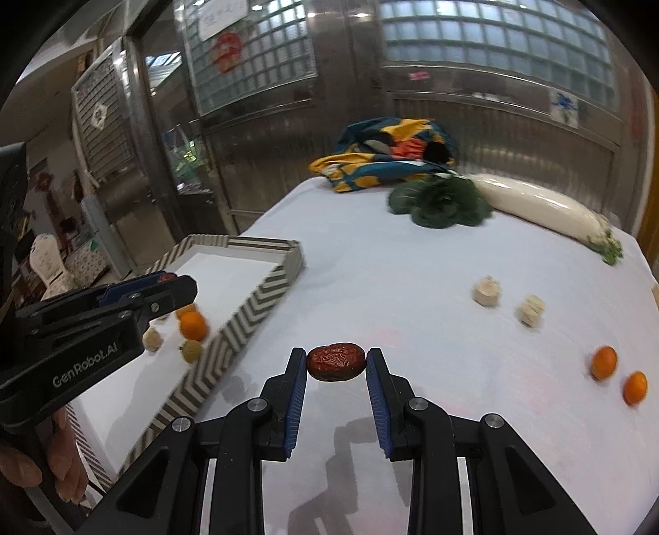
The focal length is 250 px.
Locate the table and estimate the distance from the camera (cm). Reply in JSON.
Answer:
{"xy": [412, 268], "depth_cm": 28.8}

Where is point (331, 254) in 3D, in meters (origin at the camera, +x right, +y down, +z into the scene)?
(-0.001, -0.050, 0.332)

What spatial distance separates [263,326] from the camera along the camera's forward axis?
0.25 m

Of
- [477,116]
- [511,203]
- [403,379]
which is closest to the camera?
[403,379]

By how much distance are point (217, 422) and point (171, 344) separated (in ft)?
0.72

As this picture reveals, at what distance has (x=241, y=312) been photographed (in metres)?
0.22

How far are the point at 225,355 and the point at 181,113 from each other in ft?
5.77

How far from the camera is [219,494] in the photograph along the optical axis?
4.2cm

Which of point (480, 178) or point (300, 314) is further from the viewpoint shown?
point (480, 178)

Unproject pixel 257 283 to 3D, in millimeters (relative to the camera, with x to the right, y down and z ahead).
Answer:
(-92, -11, 303)

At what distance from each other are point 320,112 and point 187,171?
1.45 m

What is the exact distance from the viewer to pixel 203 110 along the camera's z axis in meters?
0.80

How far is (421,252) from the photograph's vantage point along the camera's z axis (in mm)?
307

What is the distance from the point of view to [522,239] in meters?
0.30

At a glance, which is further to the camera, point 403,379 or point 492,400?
point 492,400

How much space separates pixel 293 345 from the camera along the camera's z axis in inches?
8.96

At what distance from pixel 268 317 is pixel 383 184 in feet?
1.31

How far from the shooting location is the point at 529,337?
18.8 centimetres
